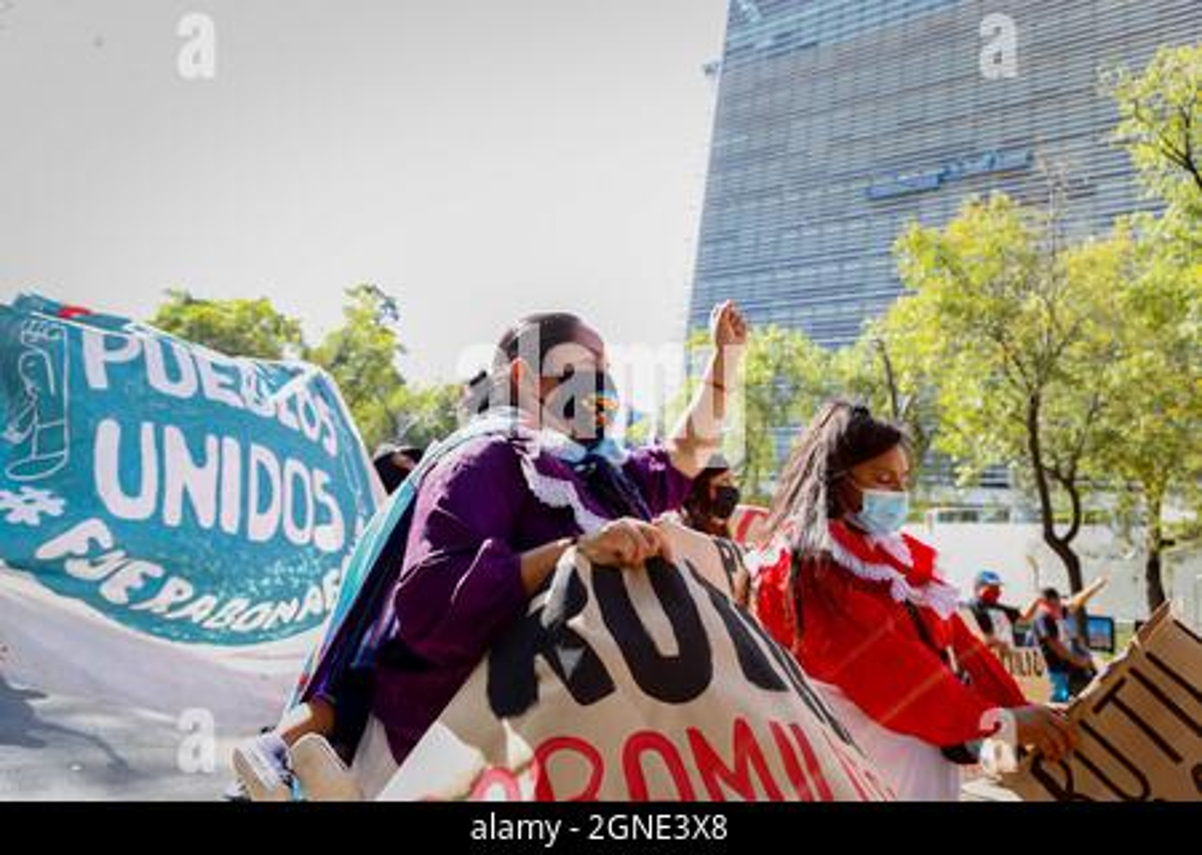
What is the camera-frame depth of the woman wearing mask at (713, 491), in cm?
414.5
